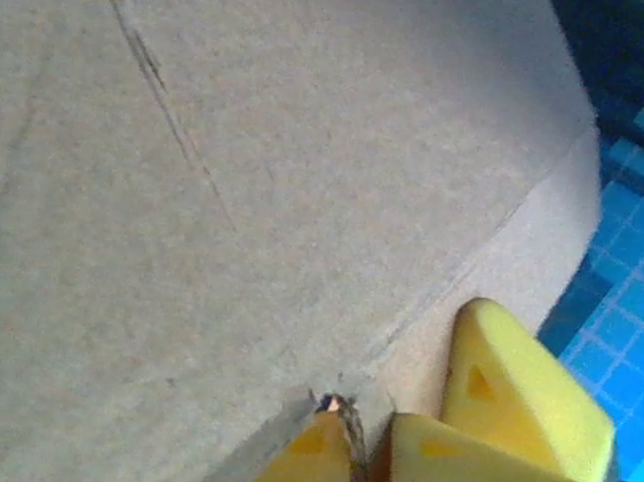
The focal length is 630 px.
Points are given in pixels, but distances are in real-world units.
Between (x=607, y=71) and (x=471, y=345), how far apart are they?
63.2 centimetres

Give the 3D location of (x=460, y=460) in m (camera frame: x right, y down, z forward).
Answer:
(0.017, 0.026, 0.074)

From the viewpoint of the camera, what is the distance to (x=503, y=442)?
9.9 centimetres

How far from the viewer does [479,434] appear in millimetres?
101

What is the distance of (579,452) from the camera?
100mm

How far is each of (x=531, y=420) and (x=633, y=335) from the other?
550mm

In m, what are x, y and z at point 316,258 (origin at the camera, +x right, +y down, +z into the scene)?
(-0.001, 0.002, 0.084)

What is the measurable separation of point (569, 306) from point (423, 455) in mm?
578

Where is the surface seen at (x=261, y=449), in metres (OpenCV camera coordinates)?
(-0.007, 0.024, 0.074)

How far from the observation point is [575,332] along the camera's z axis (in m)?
0.597

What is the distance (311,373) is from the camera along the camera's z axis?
0.080 m

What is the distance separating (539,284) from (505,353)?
0.182ft

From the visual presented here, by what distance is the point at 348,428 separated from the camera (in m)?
0.083

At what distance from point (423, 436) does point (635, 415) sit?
0.571m

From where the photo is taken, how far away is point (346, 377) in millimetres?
82

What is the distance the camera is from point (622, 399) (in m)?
0.568

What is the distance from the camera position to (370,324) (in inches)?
3.39
